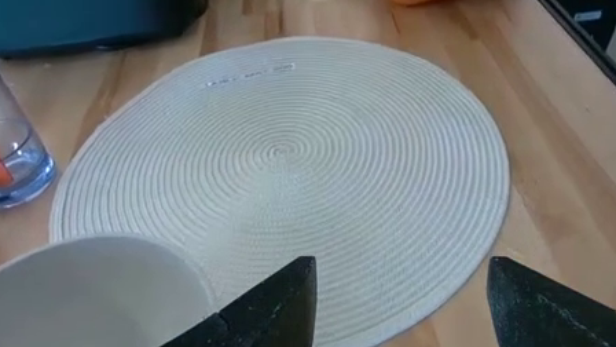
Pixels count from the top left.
Q: Please give the horizontal and the vertical move that line up the jaws with the bowl at <50, 295>. (Unit: cm) Reply in plain English.
A: It needs 18.5cm to the left and 8.0cm down.
Q: How much farther forward along the approach axis is the bowl at <50, 295> than the fingertips, in cm? Reply in plain English.
A: 11.5cm in the pointing direction.
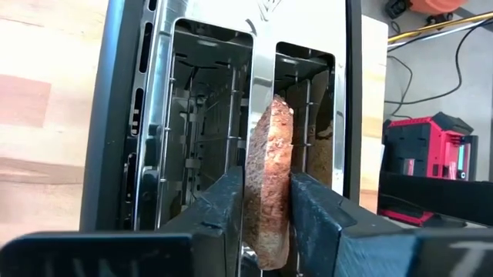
Q: Please give the horizontal and the vertical move that line up the jaws with the toast slice at <269, 177>. (Unit: cm) Reply in plain English.
A: It needs 0.1cm to the left and 0.6cm up.
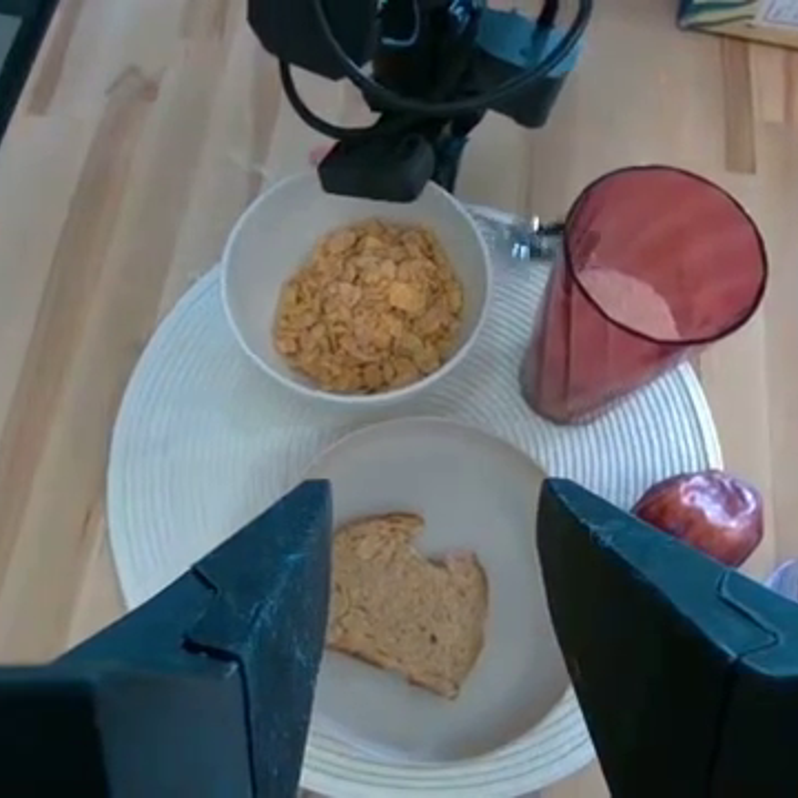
Q: Please give the horizontal and the vertical move that line up the jaws with the toast slice at <393, 597>. (Unit: cm) Reply in plain English.
A: It needs 0.8cm to the left and 18.7cm down.
